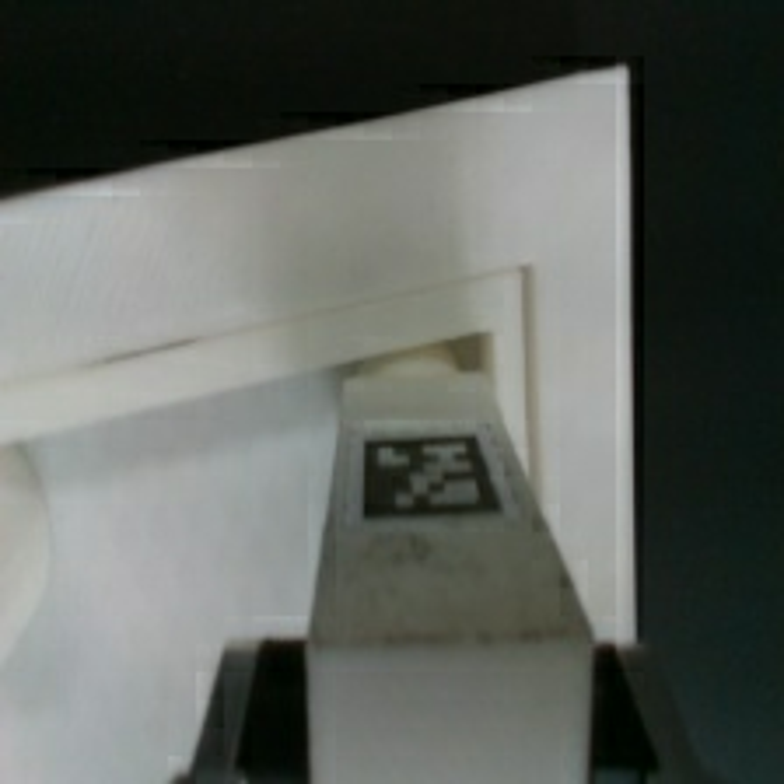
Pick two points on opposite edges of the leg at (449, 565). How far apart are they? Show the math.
Physical size ~ 3.0 cm
Endpoints: (320, 565), (565, 565)
Size in pixels = 565 - 320 = 245 px
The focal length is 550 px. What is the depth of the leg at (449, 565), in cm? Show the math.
Depth = focal length * physical size / size in pixels = 550 * 3.0 / 245 = 6.7 cm
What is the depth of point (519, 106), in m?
0.111
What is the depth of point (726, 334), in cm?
14.8
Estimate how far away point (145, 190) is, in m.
0.110
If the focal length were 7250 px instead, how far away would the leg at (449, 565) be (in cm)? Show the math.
Depth = focal length * physical size / size in pixels = 7250 * 3.0 / 245 = 88.8 cm
